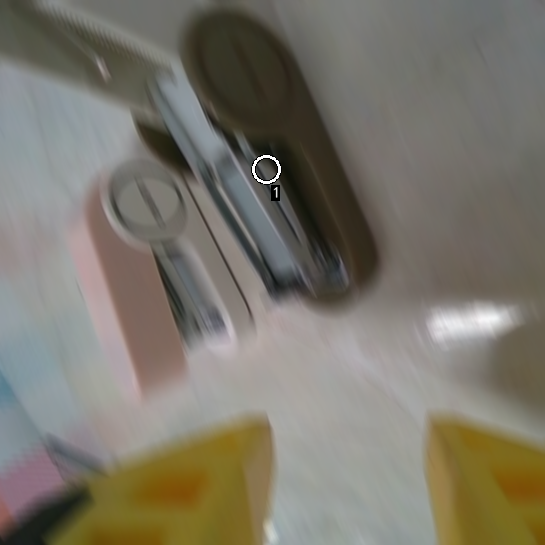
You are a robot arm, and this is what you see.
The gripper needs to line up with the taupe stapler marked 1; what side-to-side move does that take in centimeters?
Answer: Left 1.6 cm
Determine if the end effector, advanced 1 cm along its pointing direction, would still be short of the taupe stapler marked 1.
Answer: Yes
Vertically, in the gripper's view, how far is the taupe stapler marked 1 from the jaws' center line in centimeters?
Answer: Up 5.2 cm
